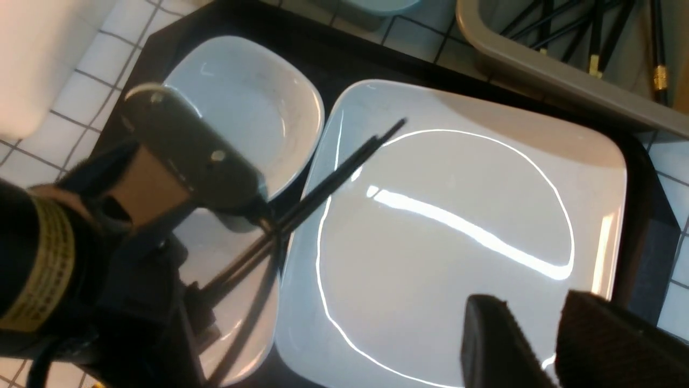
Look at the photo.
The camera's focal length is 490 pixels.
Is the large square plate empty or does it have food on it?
Empty
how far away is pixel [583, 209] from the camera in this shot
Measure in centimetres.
About 38cm
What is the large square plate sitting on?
A black tray
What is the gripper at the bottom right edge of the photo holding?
It is not holding anything.
